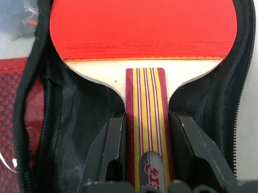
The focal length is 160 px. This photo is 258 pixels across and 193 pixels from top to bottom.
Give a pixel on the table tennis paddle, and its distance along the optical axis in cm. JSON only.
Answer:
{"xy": [141, 27], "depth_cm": 11.5}

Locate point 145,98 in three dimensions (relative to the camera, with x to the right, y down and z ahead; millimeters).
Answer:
(11, 1, 91)

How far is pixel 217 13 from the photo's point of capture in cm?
11.8

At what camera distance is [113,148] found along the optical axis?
2.46 inches

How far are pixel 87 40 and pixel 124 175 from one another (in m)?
0.091

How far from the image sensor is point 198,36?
0.113m

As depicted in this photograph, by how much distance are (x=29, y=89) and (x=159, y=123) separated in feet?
0.320

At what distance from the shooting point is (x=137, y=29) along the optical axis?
115mm

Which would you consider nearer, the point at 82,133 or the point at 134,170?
the point at 134,170

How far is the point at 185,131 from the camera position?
68 millimetres

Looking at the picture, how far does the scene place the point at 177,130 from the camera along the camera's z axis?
2.95 inches

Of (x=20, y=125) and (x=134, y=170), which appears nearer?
(x=134, y=170)

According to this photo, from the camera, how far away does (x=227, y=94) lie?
113 millimetres

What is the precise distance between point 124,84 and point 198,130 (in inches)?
1.96

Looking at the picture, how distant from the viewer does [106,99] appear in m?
0.123

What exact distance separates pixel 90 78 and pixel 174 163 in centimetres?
7.1

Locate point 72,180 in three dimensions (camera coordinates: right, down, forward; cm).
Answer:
(-3.5, 5.5, 10.2)
